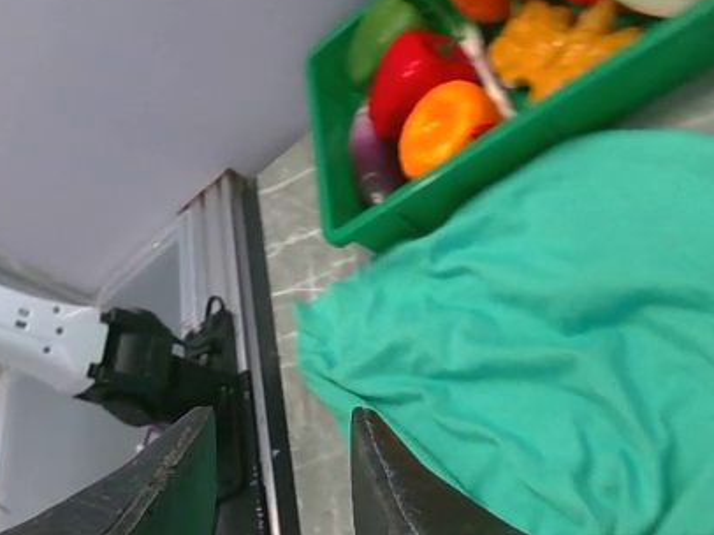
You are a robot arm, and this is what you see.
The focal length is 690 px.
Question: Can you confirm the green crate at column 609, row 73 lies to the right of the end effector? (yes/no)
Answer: yes

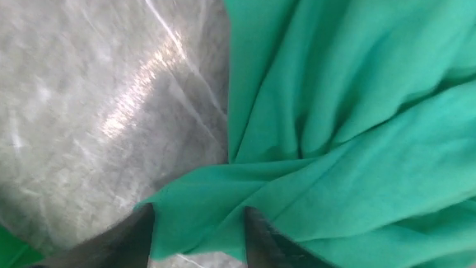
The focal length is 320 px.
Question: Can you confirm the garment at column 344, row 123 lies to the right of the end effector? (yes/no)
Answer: yes

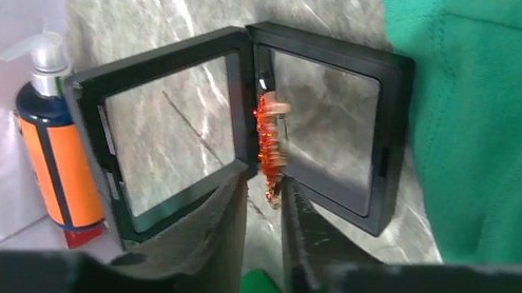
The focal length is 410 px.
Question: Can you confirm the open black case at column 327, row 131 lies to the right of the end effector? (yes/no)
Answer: yes

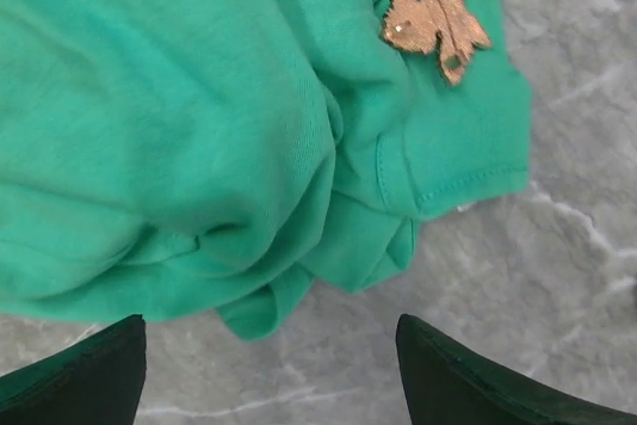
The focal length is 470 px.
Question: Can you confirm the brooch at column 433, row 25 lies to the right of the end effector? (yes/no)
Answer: yes

